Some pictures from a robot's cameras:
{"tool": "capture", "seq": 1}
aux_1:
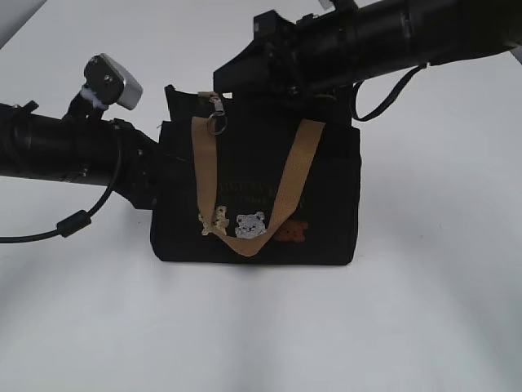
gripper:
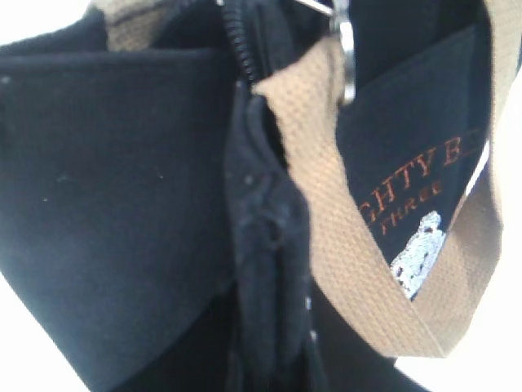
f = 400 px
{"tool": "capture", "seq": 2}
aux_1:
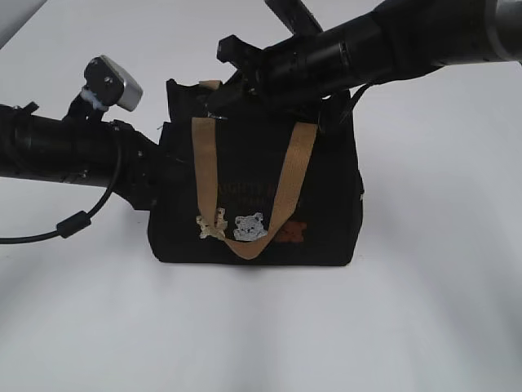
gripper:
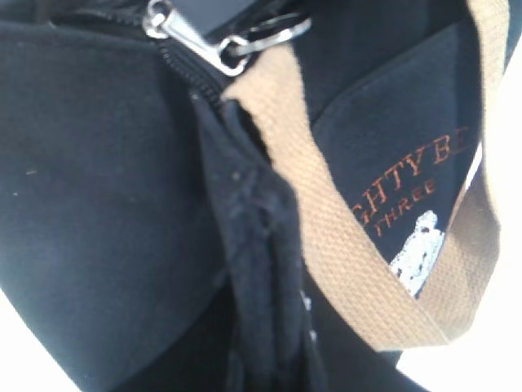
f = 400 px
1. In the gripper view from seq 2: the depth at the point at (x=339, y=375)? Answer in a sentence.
The point at (x=339, y=375) has a depth from the camera of 0.066 meters.
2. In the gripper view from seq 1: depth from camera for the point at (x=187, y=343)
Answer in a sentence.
The distance from the camera to the point at (x=187, y=343) is 0.076 meters.
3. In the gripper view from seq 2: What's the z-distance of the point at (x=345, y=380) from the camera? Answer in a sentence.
Along the camera's viewing axis, the point at (x=345, y=380) is 0.064 meters out.
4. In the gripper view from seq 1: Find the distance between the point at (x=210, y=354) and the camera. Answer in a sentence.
The point at (x=210, y=354) sits 0.072 meters from the camera.
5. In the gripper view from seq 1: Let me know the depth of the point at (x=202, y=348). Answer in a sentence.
The estimated depth of the point at (x=202, y=348) from the camera is 0.074 meters.
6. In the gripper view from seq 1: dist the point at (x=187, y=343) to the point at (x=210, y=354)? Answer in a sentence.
The point at (x=210, y=354) lies at a distance from the point at (x=187, y=343) of about 0.006 meters.
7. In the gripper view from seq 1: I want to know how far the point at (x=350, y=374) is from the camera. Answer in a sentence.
From the lens, the point at (x=350, y=374) is about 0.067 meters away.
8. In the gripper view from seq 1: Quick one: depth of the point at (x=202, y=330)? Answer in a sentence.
Seen from the camera, the point at (x=202, y=330) lies at a depth of 0.080 meters.
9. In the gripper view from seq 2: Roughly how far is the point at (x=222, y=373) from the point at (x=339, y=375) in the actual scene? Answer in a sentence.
The distance separating the point at (x=222, y=373) and the point at (x=339, y=375) is roughly 0.019 meters.
